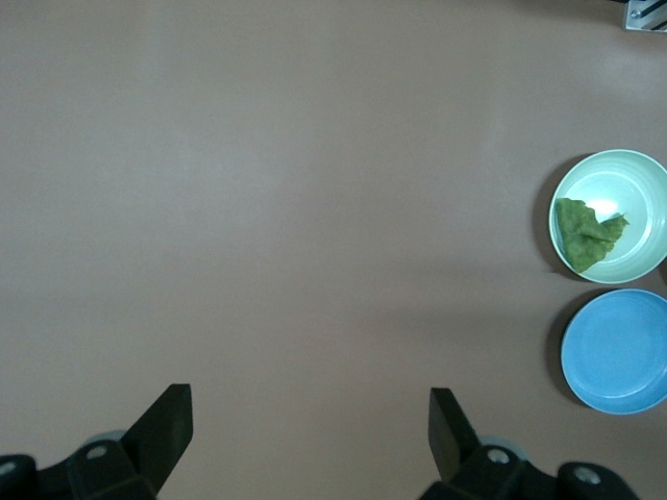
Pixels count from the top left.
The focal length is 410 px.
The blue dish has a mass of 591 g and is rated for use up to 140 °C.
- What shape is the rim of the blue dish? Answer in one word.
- Round
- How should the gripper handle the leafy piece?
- Pinch it gently so that it doesn't tear or get crushed.
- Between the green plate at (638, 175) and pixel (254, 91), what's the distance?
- 590 millimetres
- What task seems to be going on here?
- Moving a leaf between dishes
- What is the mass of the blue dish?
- 591 g
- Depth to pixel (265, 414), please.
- 628 millimetres
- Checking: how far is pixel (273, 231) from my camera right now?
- 607 millimetres
